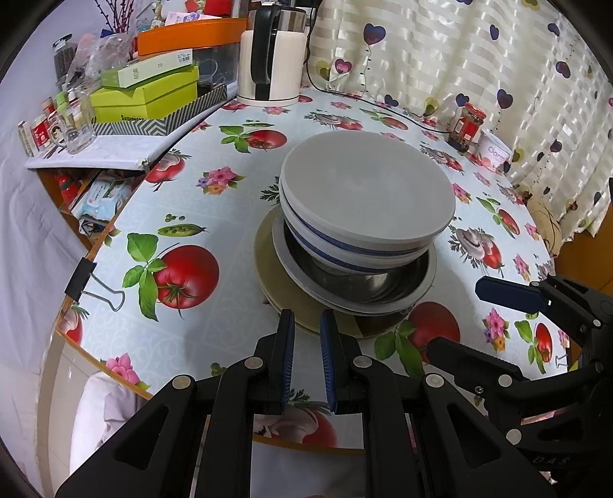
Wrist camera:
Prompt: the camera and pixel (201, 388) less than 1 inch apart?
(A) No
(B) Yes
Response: (A)

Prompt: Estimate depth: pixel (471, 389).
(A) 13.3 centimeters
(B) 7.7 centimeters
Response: (B)

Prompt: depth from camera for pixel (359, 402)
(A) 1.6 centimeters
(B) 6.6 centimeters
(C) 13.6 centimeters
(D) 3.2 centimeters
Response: (B)

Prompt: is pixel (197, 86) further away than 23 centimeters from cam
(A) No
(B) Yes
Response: (B)

